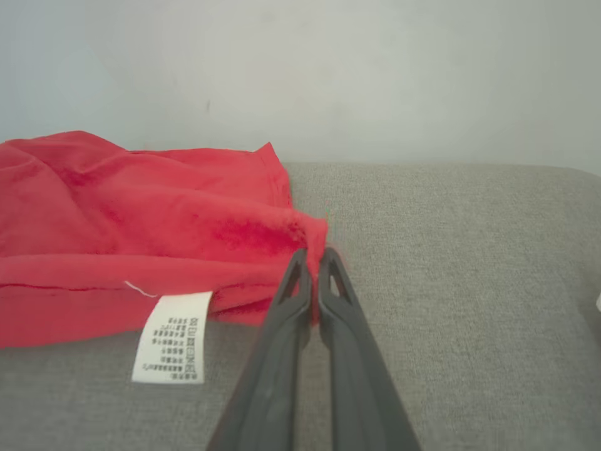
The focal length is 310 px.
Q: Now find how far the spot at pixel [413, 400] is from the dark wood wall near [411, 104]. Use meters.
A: This image doesn't seem to have a dark wood wall in it.
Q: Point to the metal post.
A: I can't see the metal post here.
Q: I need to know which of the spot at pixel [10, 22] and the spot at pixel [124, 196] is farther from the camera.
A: The spot at pixel [10, 22]
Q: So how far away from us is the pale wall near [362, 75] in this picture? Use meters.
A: 0.385 meters
